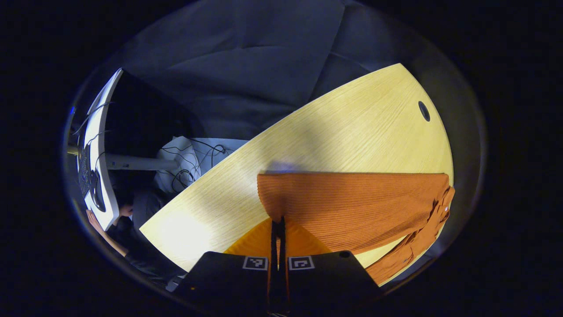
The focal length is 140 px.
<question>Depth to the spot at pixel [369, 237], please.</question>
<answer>5.4 in</answer>
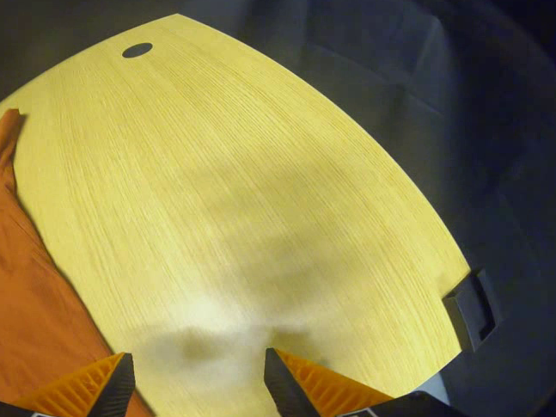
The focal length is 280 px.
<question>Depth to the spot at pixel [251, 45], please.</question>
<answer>25.8 in</answer>
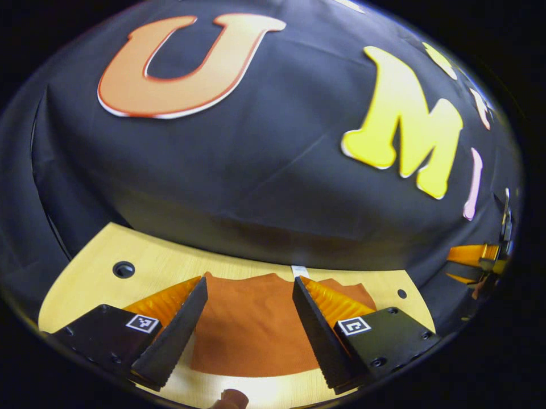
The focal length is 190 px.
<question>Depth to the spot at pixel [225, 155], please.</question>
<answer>9.1 in</answer>
